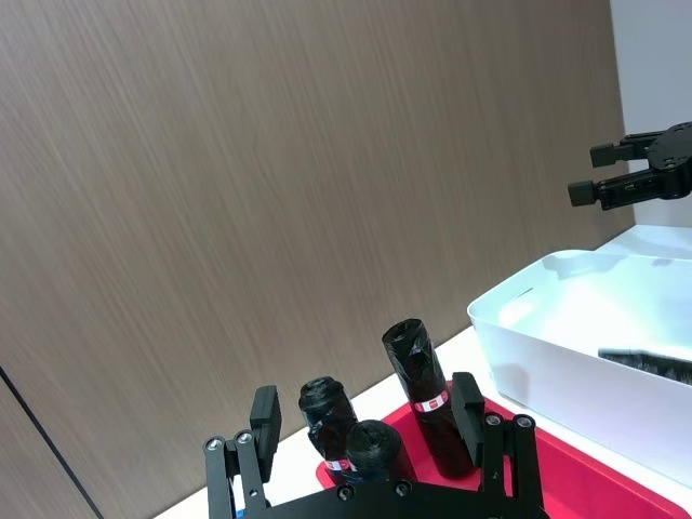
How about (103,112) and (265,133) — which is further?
(265,133)

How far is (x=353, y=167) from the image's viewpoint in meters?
0.57

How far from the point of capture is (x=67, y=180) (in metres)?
0.43

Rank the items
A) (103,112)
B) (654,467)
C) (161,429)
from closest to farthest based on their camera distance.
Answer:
(654,467) → (103,112) → (161,429)

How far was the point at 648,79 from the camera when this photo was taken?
2.359 ft

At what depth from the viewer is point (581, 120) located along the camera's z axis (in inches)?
28.98

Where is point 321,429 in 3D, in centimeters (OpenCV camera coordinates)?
(-2.1, 14.4, 35.0)

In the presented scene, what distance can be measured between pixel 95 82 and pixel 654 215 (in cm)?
91.5

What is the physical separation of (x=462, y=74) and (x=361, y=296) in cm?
35.6

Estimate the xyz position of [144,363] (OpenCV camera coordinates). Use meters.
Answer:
(-0.233, 0.126, 0.486)

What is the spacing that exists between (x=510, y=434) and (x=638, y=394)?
0.848 feet

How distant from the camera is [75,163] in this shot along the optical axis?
43.4 cm

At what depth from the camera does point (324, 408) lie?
0.36m

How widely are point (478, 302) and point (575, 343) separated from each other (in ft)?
0.52

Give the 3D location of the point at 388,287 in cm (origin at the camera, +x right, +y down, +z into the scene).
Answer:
(5.9, 4.7, 61.6)

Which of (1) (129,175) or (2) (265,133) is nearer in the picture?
(1) (129,175)

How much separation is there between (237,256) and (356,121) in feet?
0.77

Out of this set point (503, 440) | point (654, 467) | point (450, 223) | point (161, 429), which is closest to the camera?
point (503, 440)

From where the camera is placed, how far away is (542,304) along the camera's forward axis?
574 mm

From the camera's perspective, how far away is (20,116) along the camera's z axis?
409 millimetres

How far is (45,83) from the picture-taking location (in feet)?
1.36

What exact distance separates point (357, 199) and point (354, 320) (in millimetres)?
168

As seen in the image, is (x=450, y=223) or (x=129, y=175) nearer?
(x=129, y=175)
